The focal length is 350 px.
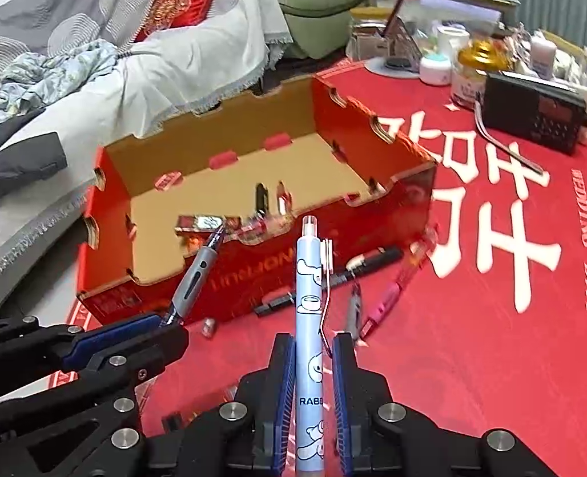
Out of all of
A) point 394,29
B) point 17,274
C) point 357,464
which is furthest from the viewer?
point 17,274

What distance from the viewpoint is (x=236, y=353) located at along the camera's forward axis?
0.871ft

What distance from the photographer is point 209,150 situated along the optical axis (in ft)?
1.44

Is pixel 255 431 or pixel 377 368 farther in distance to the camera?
pixel 377 368

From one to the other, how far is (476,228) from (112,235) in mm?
363

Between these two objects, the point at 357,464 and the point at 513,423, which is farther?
the point at 513,423

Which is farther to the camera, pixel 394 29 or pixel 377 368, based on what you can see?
pixel 394 29

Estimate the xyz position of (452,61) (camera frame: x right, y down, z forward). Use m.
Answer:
(0.290, -0.335, 0.548)

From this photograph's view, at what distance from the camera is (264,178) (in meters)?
0.42

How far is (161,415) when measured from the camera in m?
0.23

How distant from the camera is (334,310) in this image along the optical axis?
28.0 cm

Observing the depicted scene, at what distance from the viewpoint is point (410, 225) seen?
0.964 ft

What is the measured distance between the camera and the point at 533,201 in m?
0.34

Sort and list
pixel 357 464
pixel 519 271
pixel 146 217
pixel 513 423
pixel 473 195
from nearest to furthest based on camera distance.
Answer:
pixel 357 464, pixel 513 423, pixel 519 271, pixel 473 195, pixel 146 217

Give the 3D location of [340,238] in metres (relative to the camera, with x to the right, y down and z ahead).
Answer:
(0.036, 0.000, 0.268)

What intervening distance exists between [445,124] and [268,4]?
1301mm

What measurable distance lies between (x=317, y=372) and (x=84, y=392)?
7.9cm

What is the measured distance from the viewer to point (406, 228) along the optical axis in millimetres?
295

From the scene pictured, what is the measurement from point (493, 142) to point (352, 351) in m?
0.44

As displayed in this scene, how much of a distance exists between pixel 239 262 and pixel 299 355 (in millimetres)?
138

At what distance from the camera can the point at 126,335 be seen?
145mm

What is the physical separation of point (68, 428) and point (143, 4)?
1.93 metres

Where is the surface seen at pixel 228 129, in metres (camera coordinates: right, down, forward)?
(-0.084, -0.139, 0.431)
